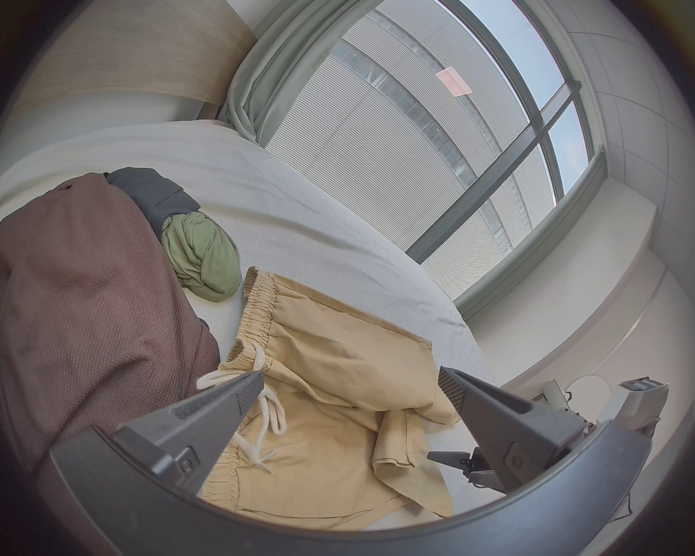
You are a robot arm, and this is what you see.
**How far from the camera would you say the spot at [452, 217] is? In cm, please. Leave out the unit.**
125.4

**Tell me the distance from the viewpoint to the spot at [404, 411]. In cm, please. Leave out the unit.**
24.6

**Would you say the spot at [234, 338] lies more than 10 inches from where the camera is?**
nope

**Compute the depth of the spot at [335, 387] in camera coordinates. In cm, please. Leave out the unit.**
17.2

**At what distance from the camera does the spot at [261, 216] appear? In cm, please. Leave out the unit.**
37.8

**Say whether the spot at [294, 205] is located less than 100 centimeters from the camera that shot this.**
yep

